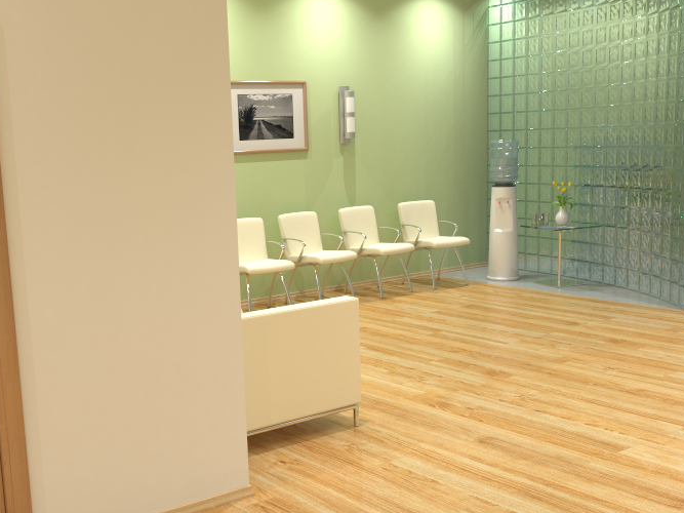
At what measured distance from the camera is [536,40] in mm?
10252

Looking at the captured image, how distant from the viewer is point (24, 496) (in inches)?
136

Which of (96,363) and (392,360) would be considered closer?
(96,363)

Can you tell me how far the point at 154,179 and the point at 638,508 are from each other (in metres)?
2.50

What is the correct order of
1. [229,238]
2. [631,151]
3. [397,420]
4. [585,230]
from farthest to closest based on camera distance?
[585,230] → [631,151] → [397,420] → [229,238]

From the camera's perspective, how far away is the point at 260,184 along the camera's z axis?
899cm

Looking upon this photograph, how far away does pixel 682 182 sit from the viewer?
821cm

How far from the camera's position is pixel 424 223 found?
33.1ft

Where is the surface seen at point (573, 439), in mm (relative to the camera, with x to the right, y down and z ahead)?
(1220, 969, 4874)

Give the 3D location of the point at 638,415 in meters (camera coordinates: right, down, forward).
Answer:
(1.68, 0.90, 5.27)

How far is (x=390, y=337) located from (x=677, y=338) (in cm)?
218

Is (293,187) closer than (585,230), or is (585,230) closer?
(293,187)

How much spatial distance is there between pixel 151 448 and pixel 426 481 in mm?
1334

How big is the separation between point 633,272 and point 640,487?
528 centimetres

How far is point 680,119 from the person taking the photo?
826 cm

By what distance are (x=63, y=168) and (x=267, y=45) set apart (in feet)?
18.7

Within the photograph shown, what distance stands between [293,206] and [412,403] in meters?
4.06

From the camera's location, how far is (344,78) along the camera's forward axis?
9.54 meters

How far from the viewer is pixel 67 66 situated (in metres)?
3.45

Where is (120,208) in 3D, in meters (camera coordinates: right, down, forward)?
(-0.90, -0.19, 3.63)

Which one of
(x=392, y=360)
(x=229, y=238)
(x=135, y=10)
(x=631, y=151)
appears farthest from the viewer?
(x=631, y=151)

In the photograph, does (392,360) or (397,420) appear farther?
(392,360)

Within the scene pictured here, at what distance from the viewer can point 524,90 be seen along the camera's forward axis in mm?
10459
